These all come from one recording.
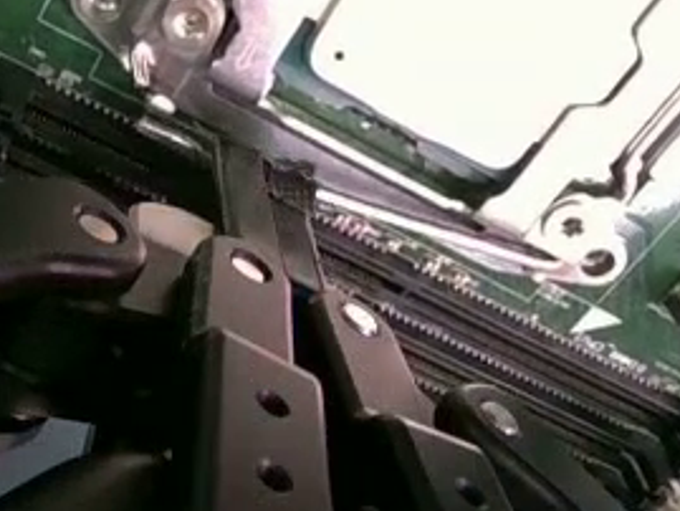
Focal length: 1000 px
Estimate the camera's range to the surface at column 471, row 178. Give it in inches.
~6.5 inches
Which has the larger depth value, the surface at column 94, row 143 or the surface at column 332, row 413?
The surface at column 94, row 143
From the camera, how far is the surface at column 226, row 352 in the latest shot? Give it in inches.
~3.8 inches
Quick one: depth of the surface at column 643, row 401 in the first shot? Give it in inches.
~7.6 inches
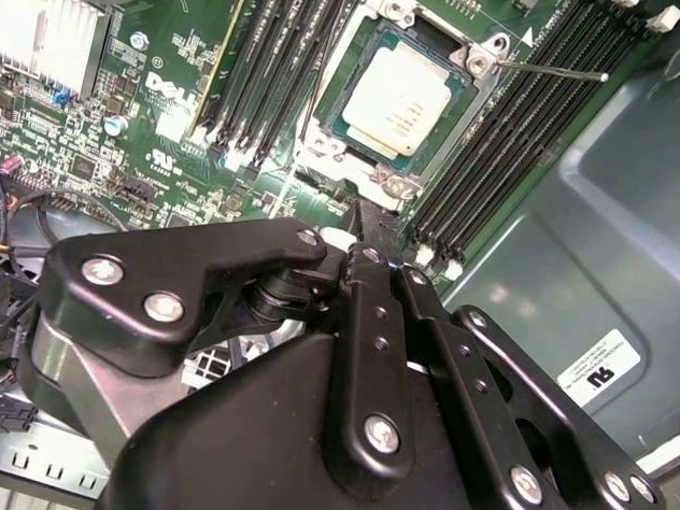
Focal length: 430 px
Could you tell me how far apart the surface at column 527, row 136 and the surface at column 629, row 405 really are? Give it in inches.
~5.3 inches
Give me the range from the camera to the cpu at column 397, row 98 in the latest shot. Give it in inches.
~8.0 inches
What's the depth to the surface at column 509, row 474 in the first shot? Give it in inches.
~4.5 inches
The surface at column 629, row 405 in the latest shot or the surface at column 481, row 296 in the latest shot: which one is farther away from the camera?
The surface at column 481, row 296 in the latest shot
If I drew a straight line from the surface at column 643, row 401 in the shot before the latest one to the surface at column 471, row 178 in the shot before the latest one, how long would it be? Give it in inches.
~2.3 inches
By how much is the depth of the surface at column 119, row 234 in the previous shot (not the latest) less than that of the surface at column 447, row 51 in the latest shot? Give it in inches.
3.5 inches
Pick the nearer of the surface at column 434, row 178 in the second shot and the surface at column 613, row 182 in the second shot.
The surface at column 613, row 182 in the second shot
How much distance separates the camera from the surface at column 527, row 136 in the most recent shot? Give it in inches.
~8.5 inches
